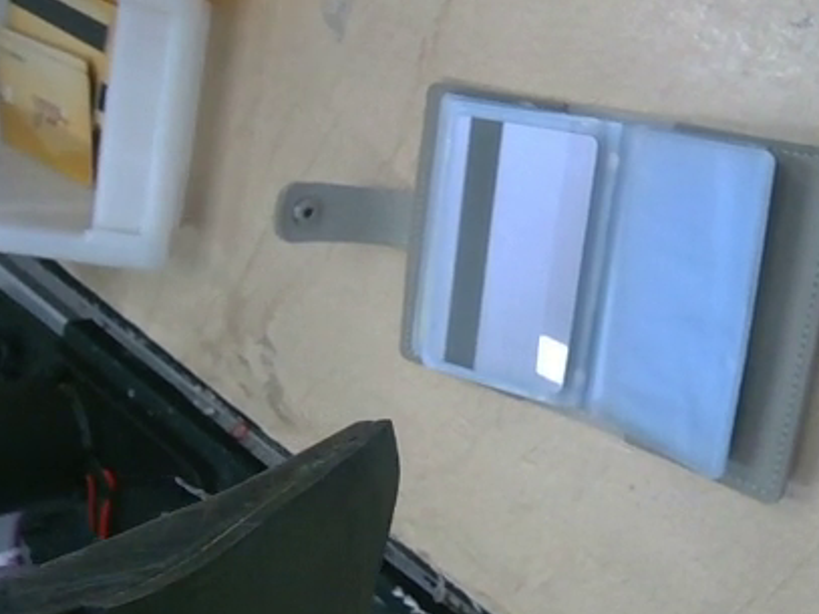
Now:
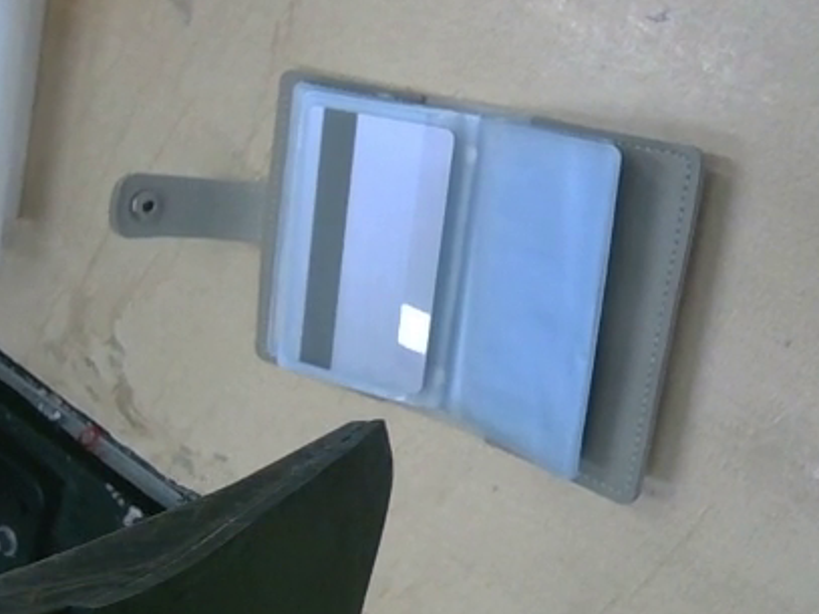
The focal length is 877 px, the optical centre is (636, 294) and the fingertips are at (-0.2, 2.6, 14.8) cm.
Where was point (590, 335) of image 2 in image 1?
[741, 337]
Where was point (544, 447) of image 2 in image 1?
[690, 447]
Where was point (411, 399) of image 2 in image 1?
[551, 399]
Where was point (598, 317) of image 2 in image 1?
[749, 319]
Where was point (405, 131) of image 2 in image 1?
[550, 139]
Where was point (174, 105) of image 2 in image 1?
[325, 118]
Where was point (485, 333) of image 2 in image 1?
[630, 335]
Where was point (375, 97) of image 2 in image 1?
[518, 106]
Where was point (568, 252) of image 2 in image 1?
[718, 256]
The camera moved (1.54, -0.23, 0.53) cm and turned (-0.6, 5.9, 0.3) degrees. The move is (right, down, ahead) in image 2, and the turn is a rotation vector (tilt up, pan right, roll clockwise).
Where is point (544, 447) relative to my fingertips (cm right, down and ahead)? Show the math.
In image 1: (690, 447)
Lens distortion: small
Without the rotation = (690, 447) rotated by (0.6, -5.9, -0.3) degrees = (600, 437)
Disparity in x = 600 - 544 = 56 px
Pixels from centre = 600 - 636 = -36 px
Depth = (focal length * move right - pixels from centre * move ahead) / disparity = (877 * 1.54 - (-36) * 0.53) / 56 = (1350.58 - (-19.08)) / 56 = 1369.66 / 56 = 24.5 cm
Right of the camera = (x - centre x) * depth / focal length = (544 - 636) * 24.5 / 877 = -2.6 cm
Down from the camera = (y - centre y) * depth / focal length = (447 - 294) * 24.5 / 877 = 4.3 cm
From the fingertips = (right, down, depth) - fingertips = (-2.6, 4.3, 24.5) - (-0.2, 2.6, 14.8) = (-2.4, 1.7, 9.7) cm
Would closing now pinch that exact spot? no
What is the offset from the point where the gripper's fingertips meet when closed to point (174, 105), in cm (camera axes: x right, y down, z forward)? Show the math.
In image 1: (325, 118)
Lens distortion: too large to triangulate
Depth ~ 32.6 cm
Right of the camera ~ -17.4 cm
Down from the camera ~ -7.1 cm
From the fingertips = (right, down, depth) - fingertips = (-17.4, -7.1, 32.6) - (-0.2, 2.6, 14.8) = (-17.2, -9.7, 17.8) cm
Would closing now pinch that exact spot? no
